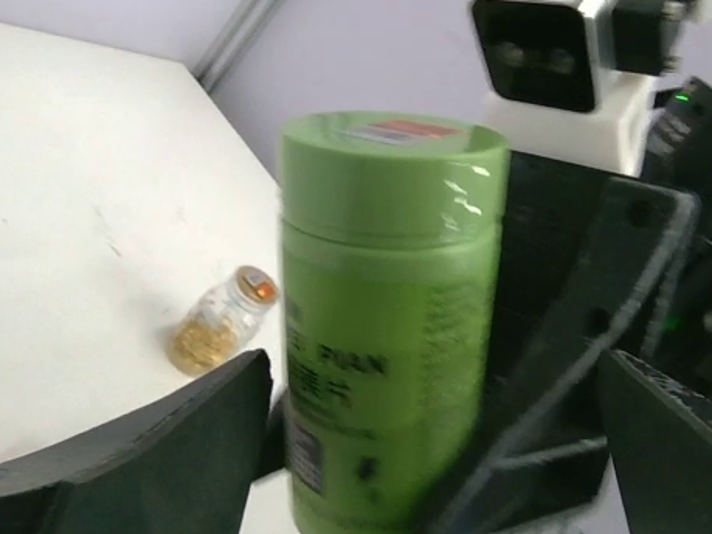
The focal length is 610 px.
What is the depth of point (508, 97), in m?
0.208
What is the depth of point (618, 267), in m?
0.163
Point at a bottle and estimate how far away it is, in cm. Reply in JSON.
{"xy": [390, 331], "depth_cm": 12.0}
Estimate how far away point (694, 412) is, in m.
0.102
